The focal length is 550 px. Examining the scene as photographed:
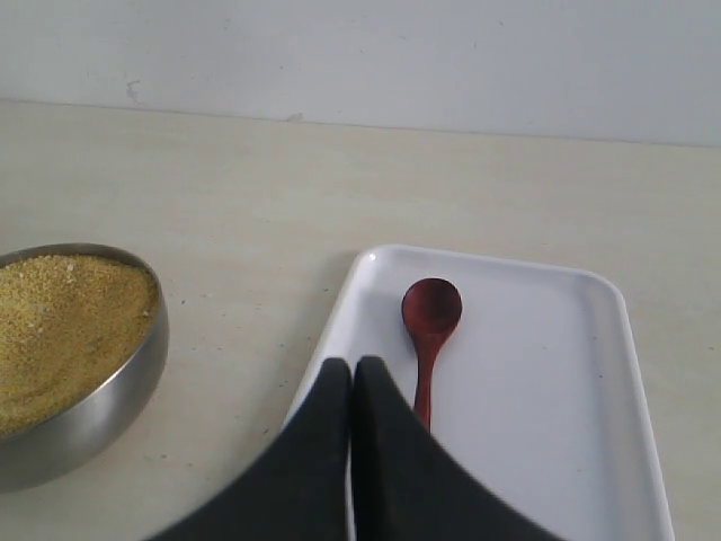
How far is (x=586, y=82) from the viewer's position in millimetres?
596

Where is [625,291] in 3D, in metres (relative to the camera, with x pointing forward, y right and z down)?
(0.420, 0.201, 0.033)

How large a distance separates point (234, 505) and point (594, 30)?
61.1cm

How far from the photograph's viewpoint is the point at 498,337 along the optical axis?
0.38m

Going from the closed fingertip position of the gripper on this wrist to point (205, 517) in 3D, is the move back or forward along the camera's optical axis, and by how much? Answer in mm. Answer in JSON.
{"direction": "back", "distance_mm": 58}

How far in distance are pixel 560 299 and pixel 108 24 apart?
0.60 m

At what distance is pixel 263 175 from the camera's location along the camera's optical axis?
580 mm

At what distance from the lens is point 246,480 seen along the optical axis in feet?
0.23

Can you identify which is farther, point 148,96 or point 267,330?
point 148,96

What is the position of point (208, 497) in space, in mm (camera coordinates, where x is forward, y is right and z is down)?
(290, -77, 130)

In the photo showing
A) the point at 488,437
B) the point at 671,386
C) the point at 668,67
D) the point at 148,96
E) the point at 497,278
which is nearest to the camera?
the point at 488,437

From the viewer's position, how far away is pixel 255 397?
343 mm

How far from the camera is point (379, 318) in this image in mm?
396

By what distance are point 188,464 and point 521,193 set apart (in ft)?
1.26

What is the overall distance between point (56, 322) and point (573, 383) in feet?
1.03

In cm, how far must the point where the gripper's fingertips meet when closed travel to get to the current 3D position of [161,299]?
21.8

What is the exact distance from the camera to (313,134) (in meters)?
0.66

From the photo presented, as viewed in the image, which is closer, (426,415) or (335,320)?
(426,415)

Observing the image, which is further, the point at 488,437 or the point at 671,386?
the point at 671,386

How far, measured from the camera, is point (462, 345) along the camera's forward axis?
0.38 meters

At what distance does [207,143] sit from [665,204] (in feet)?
1.58

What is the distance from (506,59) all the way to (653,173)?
0.630ft

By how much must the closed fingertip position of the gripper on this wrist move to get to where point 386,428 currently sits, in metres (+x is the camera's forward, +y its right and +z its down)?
(-0.035, 0.005, -0.004)

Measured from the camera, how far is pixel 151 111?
72.3cm

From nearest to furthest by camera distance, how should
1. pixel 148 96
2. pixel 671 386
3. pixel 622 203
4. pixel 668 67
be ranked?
pixel 671 386 < pixel 622 203 < pixel 668 67 < pixel 148 96

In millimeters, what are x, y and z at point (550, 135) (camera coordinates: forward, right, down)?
(640, 221, -128)

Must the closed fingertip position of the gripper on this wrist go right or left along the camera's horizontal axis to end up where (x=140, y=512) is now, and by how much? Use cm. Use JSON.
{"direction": "left", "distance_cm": 11.0}
